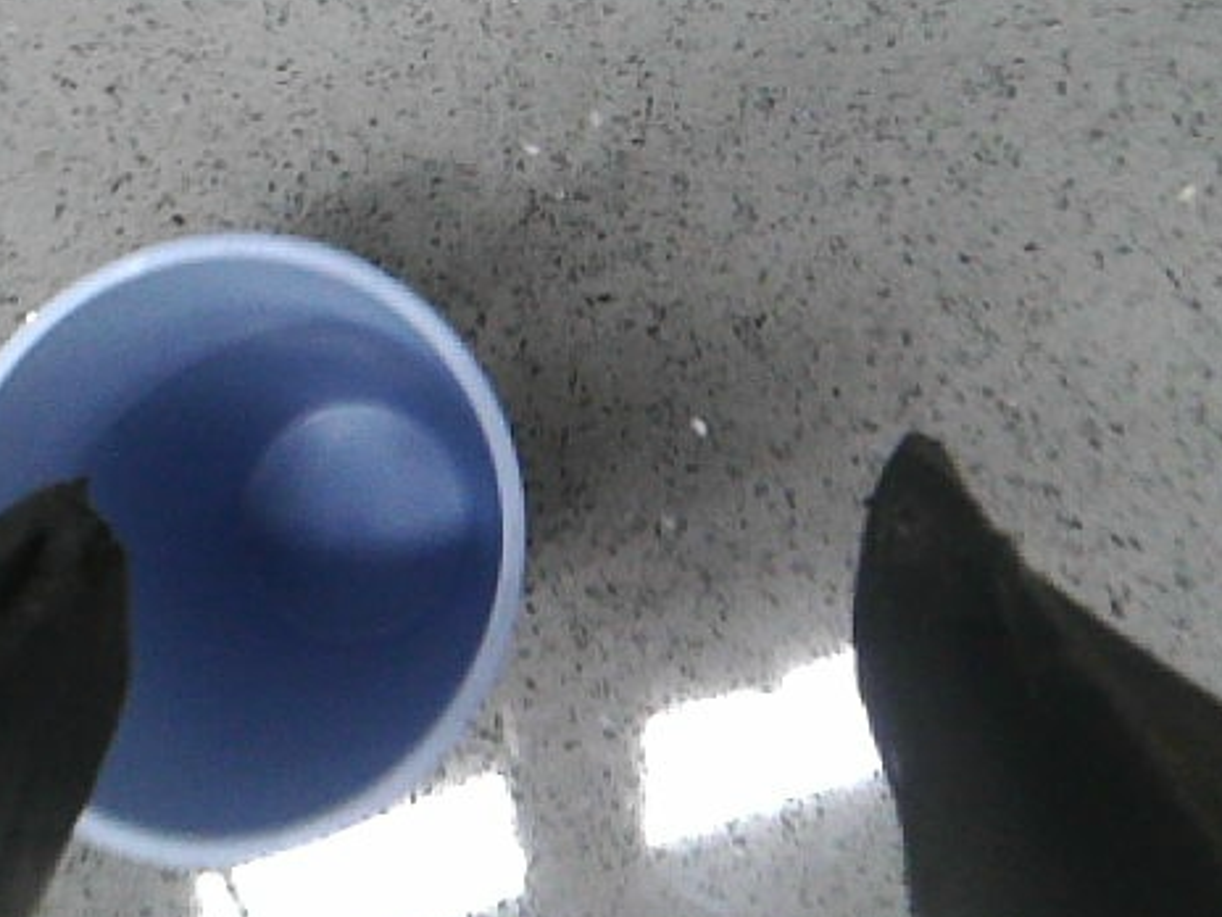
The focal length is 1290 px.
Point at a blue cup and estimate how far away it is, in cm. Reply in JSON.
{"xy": [288, 438], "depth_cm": 27.6}
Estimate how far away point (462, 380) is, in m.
0.171
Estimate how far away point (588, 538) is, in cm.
27.1
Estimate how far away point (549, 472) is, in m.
0.273
